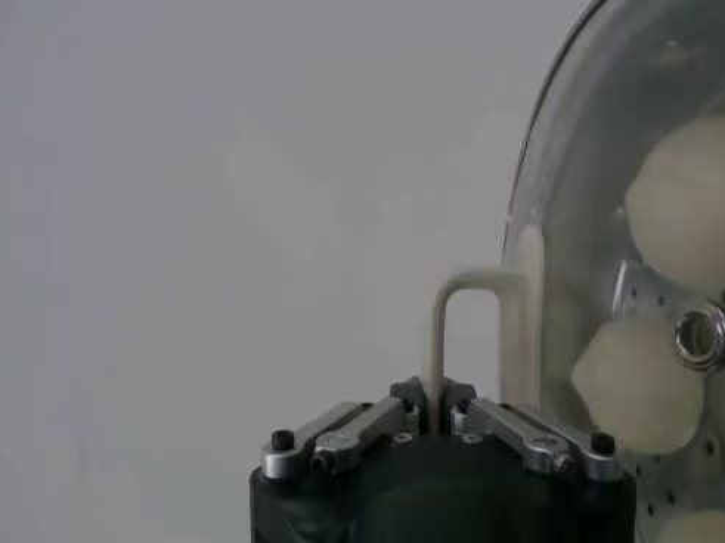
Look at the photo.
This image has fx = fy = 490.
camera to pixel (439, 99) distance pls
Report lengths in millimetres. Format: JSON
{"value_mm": 513}

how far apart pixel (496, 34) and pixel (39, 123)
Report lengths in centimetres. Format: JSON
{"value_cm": 48.0}

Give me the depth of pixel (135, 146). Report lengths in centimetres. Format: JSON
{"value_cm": 51.3}

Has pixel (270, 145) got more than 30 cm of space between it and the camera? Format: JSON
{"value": true}

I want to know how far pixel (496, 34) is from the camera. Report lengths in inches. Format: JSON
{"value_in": 20.2}

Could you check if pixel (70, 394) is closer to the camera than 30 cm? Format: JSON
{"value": false}

